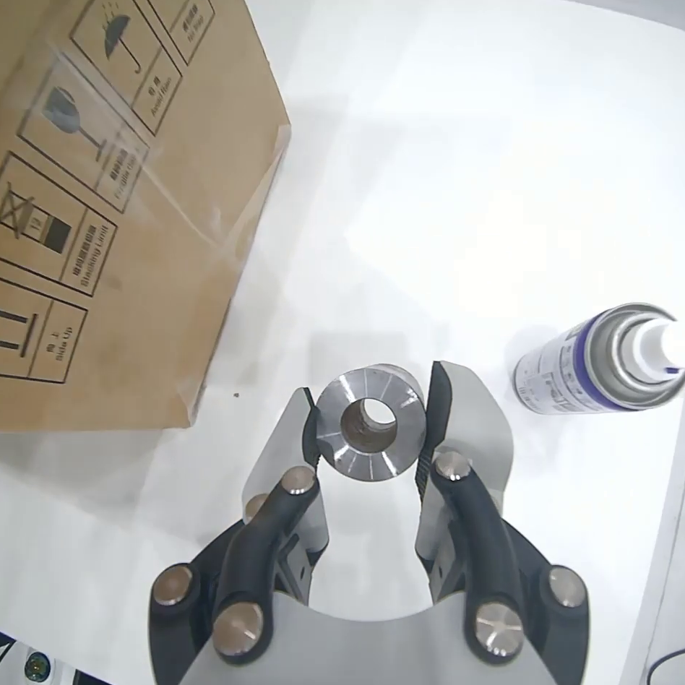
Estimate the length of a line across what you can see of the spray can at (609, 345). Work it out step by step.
Physical size ≈ 4.2 cm
Edge pixels: (608, 309), (611, 411)
Size in pixels = √((611 − 608)² + (411 − 309)²) = 102 px
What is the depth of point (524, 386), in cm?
21.2
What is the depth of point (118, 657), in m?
0.237
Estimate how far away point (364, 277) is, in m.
0.247
